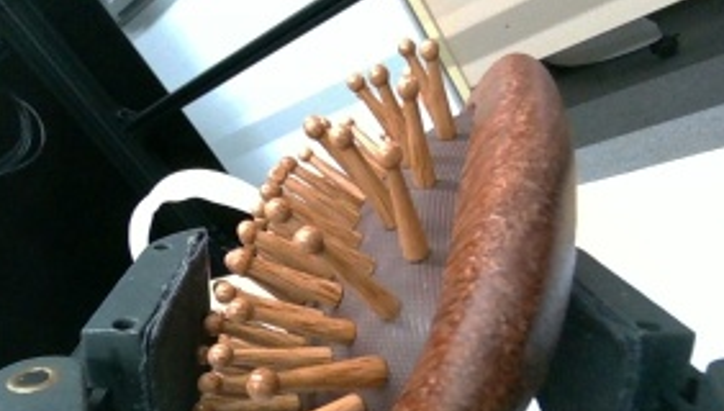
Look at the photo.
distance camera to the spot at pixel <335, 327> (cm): 8.2
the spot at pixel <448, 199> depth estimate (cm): 8.3
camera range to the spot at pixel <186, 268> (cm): 8.5
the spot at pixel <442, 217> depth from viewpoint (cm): 8.2
